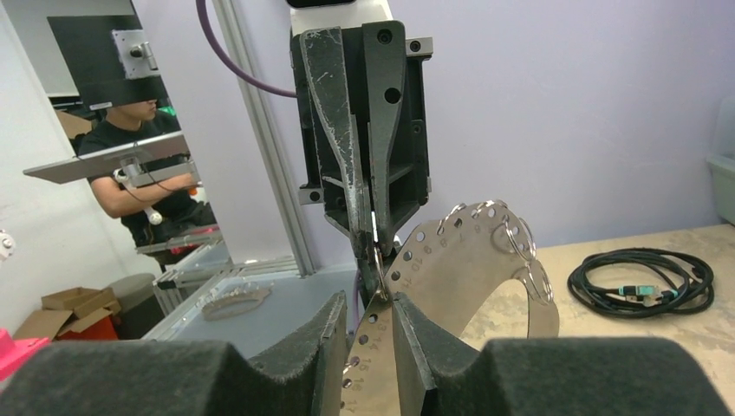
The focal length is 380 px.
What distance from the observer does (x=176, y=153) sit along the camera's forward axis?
1144mm

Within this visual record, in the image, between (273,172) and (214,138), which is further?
(214,138)

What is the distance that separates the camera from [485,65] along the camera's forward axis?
2.171 ft

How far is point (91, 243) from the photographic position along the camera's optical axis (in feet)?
8.615

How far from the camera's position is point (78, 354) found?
0.033m

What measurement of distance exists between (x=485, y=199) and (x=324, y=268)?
38.3 cm

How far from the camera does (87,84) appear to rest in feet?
3.222

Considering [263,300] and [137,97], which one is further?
[137,97]

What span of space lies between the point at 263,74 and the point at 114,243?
107.37 inches

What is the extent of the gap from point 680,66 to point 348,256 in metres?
0.690

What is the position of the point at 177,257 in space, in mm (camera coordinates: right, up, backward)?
(-836, -189, -1588)

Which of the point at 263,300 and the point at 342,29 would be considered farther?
the point at 263,300

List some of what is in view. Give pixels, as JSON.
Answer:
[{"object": "keyring", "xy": [508, 241]}]

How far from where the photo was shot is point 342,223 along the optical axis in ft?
0.647

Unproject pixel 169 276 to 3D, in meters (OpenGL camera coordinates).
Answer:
(-0.659, -0.204, -1.203)

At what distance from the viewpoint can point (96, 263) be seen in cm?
262.6

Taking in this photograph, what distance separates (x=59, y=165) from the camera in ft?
3.313

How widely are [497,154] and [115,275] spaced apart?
299.2cm
